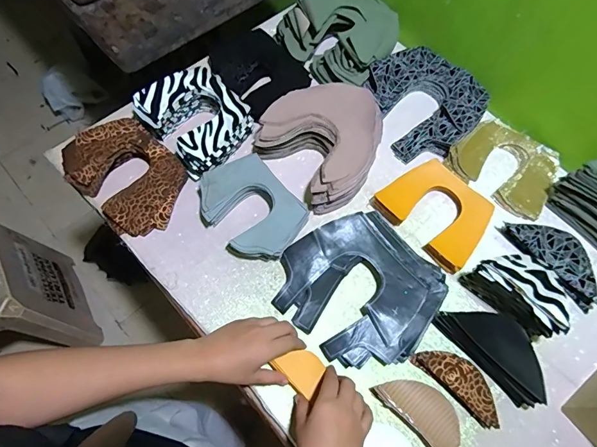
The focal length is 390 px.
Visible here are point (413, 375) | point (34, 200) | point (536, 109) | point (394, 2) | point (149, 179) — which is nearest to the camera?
point (413, 375)

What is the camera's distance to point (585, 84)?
0.563m

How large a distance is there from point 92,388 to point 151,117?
394mm

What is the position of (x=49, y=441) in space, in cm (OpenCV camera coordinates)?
(-22.0, 19.3, 32.5)

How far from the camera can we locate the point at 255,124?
0.640 m

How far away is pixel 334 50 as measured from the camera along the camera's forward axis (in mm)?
656

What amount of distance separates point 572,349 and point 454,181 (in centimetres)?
28.3

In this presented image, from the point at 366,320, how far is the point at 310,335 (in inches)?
3.06

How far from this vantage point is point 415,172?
60.8 centimetres

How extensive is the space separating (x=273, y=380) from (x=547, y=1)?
0.603 meters

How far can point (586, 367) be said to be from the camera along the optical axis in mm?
529

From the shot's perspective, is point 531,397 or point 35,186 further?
point 35,186

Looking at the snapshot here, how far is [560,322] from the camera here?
467 millimetres

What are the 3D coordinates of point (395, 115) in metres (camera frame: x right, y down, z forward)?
(0.165, -0.183, 0.680)

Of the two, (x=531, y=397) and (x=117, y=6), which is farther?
(x=117, y=6)

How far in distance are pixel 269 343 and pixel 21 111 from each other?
59.94 inches

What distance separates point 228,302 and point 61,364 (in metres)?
0.222

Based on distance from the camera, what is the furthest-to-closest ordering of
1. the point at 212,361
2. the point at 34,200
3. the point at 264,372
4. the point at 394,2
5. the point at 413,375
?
the point at 34,200, the point at 394,2, the point at 413,375, the point at 264,372, the point at 212,361

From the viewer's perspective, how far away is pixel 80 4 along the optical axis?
726mm

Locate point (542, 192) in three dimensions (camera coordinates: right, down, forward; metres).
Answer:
(0.378, -0.046, 0.623)

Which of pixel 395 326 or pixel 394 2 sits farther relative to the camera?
pixel 394 2

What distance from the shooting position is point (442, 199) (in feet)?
2.059

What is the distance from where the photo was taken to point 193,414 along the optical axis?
1.847ft
